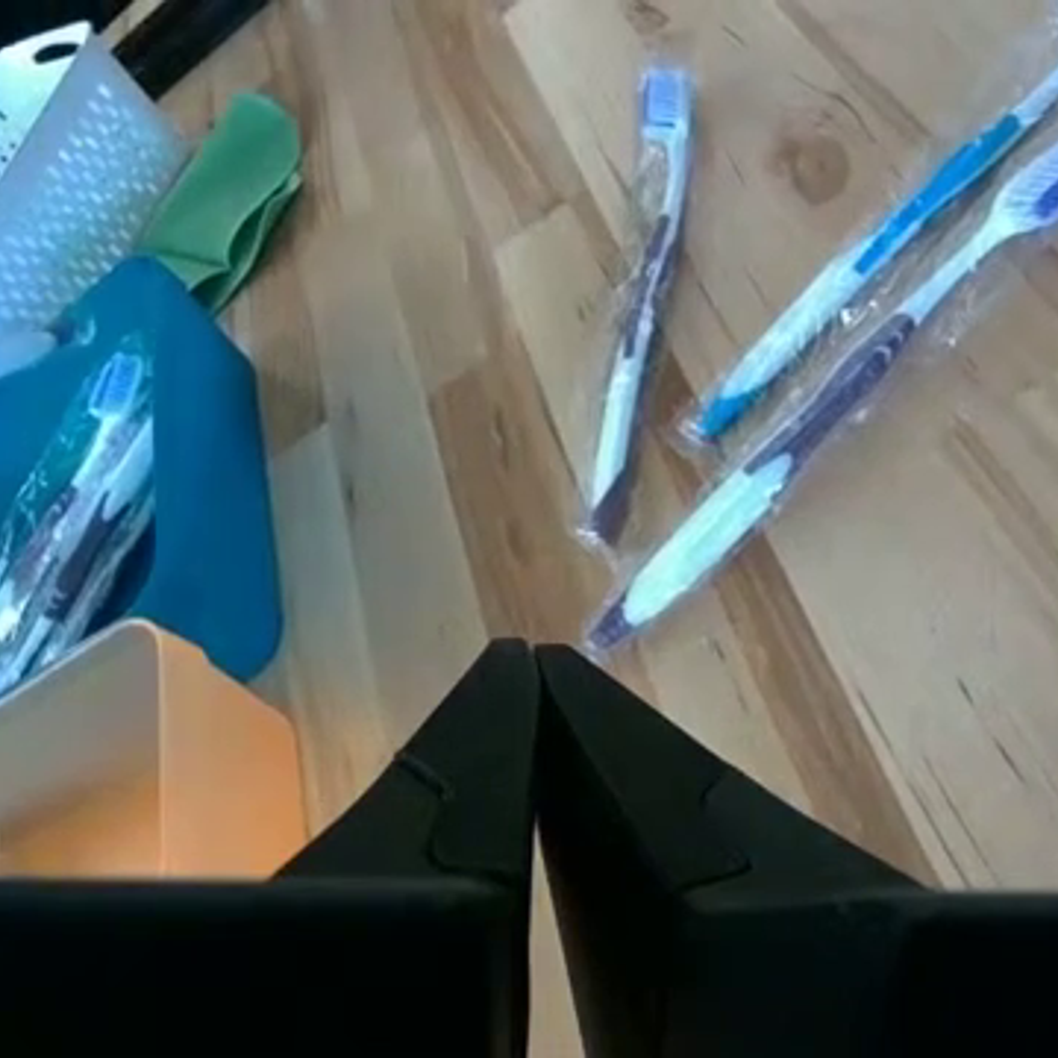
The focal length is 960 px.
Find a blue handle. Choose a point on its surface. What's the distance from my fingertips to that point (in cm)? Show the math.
Where the fingertips would meet: pixel (532, 703), depth ~ 11.0 cm
Blue handle: pixel (983, 151), depth ~ 26.3 cm
Ahead = object depth - fingertip depth = 26.3 - 11.0 = 15.3 cm
Right of the fingertips ~ 14.1 cm
Down from the fingertips ~ -12.7 cm
Distance = sqrt(ahead**2 + right**2 + down**2) = sqrt(15.3**2 + 14.1**2 + (-12.7)**2) = 24.4 cm
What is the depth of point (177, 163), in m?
0.559
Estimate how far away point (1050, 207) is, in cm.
24.1
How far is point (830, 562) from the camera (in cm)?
24.4
